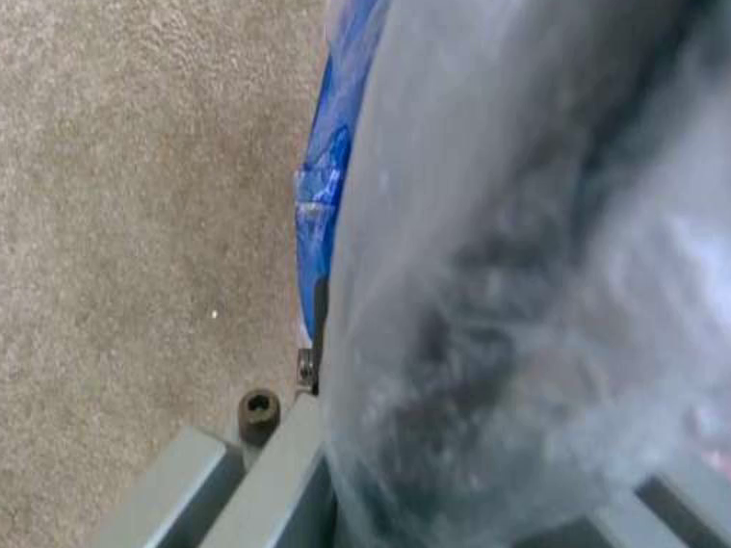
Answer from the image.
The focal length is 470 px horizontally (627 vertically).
Query: Along the viewing direction, how far away is the spot at pixel (169, 377)? Answer in a sentence.
Result: In camera coordinates, the spot at pixel (169, 377) has a depth of 27.9 centimetres.
Query: From the camera, how far is the spot at pixel (190, 229)? Answer in a sentence.
Result: The photo places the spot at pixel (190, 229) at a depth of 28.1 centimetres.
Query: Quick check: how far is the spot at pixel (54, 191) from the spot at pixel (169, 377)? Answer in a sentence.
Result: Taking depth into account, the spot at pixel (54, 191) and the spot at pixel (169, 377) are 10.7 centimetres apart.
Query: Where along the depth axis is the spot at pixel (114, 105), counting from the camera? Answer in a sentence.
Result: In this image, the depth of the spot at pixel (114, 105) is roughly 26.9 centimetres.
